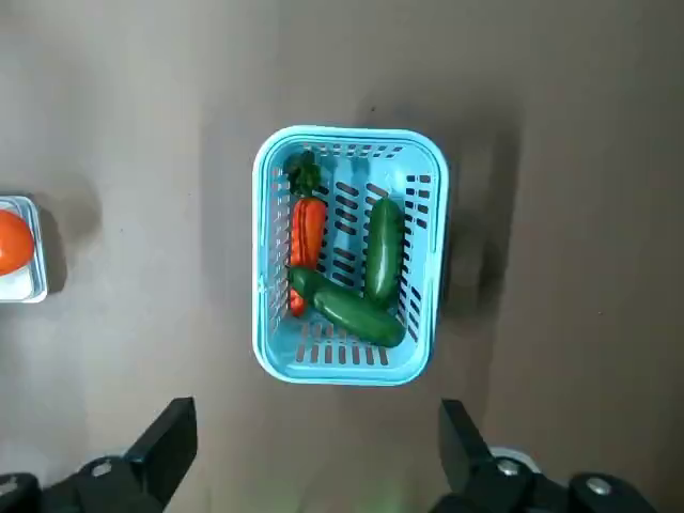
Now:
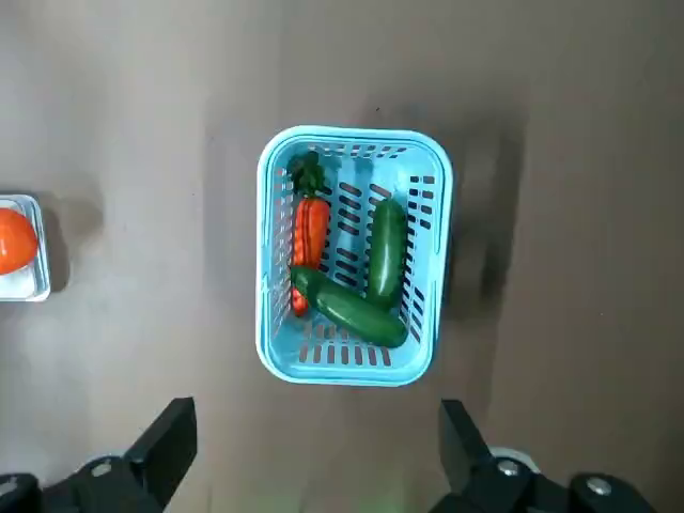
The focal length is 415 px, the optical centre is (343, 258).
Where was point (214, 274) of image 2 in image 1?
[211, 274]
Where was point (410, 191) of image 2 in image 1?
[407, 191]
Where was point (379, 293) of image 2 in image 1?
[377, 292]
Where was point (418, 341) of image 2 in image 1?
[415, 340]
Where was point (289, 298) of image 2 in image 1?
[286, 298]
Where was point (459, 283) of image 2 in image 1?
[456, 282]
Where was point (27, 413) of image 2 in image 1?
[25, 414]
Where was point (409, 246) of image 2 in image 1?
[406, 245]
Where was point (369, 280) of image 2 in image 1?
[366, 280]
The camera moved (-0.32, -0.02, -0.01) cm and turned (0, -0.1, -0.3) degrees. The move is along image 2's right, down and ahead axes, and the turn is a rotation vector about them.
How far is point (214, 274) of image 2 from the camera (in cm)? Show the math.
Match in image 1: (211, 274)
Lens distortion: small
With the camera's turn undone = (211, 274) rotated by (0, 0.1, 0.3) degrees = (212, 273)
Disparity in x = 212 - 214 = -2 px, too small to triangulate
Depth by eye ≈ 59.0 cm
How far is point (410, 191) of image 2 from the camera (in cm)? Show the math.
Match in image 1: (407, 191)
Lens distortion: small
With the camera's turn undone = (407, 191) rotated by (0, 0.1, 0.3) degrees = (408, 191)
Disparity in x = 408 - 410 = -2 px, too small to triangulate
Depth by eye ≈ 54.4 cm
